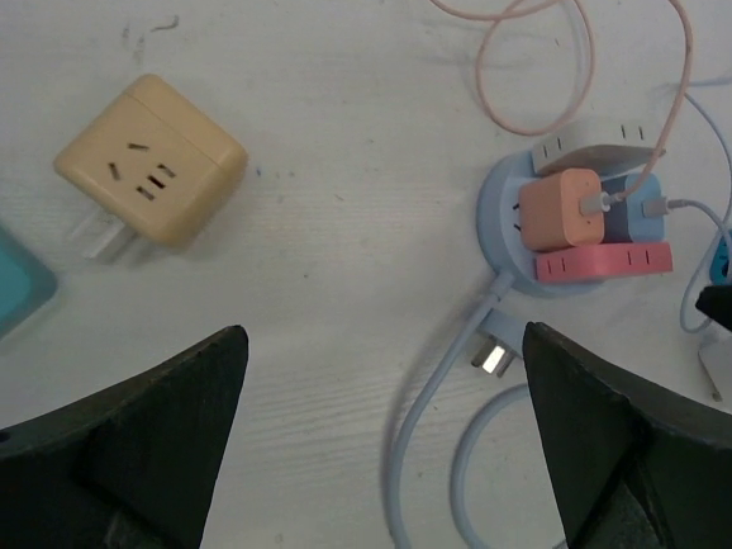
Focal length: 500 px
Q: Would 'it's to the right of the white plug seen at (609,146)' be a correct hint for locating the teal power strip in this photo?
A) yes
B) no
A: B)
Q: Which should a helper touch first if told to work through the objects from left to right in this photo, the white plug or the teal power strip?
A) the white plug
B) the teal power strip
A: B)
